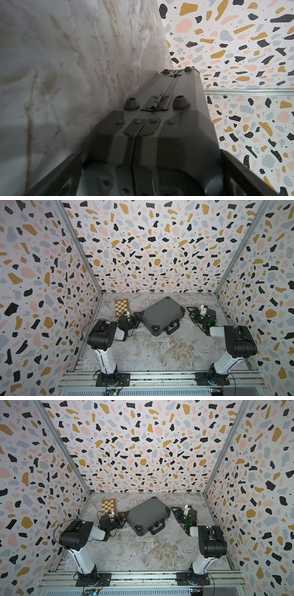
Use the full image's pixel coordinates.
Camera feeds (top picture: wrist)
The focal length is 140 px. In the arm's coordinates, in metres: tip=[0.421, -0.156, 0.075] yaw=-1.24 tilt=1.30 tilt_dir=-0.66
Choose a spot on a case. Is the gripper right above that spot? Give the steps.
Case: at (168, 102)
Where the gripper would land: (78, 149)
Offset right in the picture ~ 0.051 m
Offset up in the picture ~ 0.034 m
Picture right, in the arm's axes = (cos(yaw), sin(yaw)) = (cos(-1.24), sin(-1.24)) = (0.325, -0.946)
Picture up, in the arm's axes = (-sin(yaw), cos(yaw)) = (0.946, 0.325)
Move = offset right * picture right + offset up * picture up = 0.051 * (0.325, -0.946) + 0.034 * (0.946, 0.325) = (0.049, -0.037) m
Target = tip + move = (0.421, -0.156) + (0.049, -0.037) = (0.470, -0.193) m
Length of the move = sqrt(0.049**2 + (-0.037)**2) = 0.061 m
Lined up (within 0.02 m)? 0.061 >= 0.02, so no
